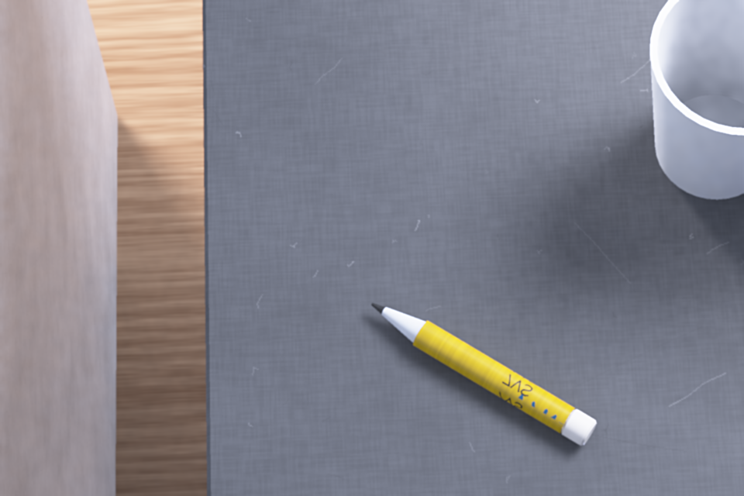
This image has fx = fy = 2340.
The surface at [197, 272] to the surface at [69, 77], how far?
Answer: roughly 0.32 m
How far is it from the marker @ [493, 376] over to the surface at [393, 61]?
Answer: roughly 0.18 m
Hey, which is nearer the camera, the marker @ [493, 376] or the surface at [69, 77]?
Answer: the marker @ [493, 376]
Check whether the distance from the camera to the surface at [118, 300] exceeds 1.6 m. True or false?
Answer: true
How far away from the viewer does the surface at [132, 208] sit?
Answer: roughly 2.07 m
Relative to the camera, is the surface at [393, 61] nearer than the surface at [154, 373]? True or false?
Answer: true
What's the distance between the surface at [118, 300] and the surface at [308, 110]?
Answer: roughly 0.90 m
